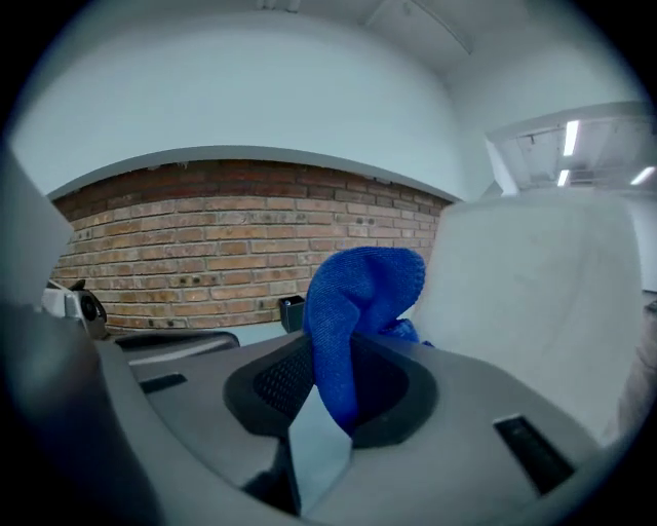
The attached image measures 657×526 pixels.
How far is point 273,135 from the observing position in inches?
17.42

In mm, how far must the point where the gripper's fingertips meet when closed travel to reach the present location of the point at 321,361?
21

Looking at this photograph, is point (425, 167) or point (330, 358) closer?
point (330, 358)

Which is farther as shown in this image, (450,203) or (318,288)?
(450,203)

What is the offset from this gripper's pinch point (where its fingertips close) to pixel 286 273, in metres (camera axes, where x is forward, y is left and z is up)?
(0.537, 0.181, -0.014)

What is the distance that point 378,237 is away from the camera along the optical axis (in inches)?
31.96

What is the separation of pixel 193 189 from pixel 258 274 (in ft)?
1.45

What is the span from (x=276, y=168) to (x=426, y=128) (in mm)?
1014

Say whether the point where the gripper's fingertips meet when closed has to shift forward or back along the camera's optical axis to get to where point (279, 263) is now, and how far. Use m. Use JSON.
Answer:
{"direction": "forward", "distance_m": 0.522}

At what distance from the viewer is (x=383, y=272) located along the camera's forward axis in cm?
9.9

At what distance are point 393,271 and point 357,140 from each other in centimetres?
70.4

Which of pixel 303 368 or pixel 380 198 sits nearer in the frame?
pixel 303 368

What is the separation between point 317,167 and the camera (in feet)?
2.14

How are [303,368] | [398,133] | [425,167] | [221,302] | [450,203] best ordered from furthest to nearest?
[450,203], [425,167], [398,133], [221,302], [303,368]

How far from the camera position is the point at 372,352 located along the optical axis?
0.08 m

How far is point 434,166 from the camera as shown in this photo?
795 mm

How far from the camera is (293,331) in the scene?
1.795 ft

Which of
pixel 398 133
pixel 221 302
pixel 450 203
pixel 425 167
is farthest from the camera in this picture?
pixel 450 203

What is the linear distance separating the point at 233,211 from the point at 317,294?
2.019 feet

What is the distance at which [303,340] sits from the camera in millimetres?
93

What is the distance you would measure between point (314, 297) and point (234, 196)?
0.63 meters

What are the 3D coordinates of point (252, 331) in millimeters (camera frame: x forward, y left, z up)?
(555, 320, -297)

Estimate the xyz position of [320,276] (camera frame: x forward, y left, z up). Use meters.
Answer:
(0.104, 0.007, -0.013)

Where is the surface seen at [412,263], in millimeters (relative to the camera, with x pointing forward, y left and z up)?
(97, -54, -4)

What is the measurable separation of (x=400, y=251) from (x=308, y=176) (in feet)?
2.19

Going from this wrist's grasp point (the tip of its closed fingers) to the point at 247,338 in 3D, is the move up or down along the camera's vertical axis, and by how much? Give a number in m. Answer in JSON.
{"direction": "down", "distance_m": 0.249}

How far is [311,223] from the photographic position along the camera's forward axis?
666 millimetres
